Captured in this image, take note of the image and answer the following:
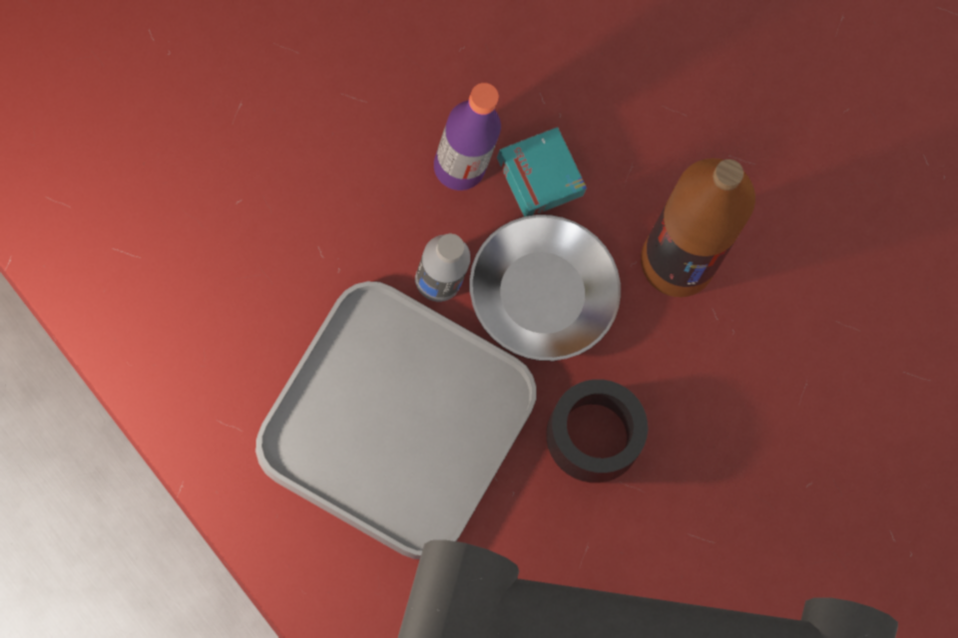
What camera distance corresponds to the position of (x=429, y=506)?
3.942m

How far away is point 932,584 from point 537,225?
1.992ft

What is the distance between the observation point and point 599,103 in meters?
4.112

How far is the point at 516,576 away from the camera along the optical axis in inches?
141.54

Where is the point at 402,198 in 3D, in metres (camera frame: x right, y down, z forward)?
(-0.088, -0.138, 4.047)

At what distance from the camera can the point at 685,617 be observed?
361.6 cm

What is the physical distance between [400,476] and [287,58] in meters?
0.514

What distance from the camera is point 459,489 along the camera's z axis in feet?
12.966

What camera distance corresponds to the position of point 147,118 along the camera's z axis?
4037 mm

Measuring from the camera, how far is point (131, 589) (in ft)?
15.022

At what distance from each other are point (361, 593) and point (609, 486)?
0.308 m

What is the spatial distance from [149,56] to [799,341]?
819 millimetres

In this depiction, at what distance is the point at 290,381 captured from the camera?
394.6cm

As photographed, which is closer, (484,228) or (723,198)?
(723,198)

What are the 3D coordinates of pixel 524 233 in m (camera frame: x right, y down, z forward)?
(0.052, -0.098, 4.037)

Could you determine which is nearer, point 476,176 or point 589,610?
point 589,610
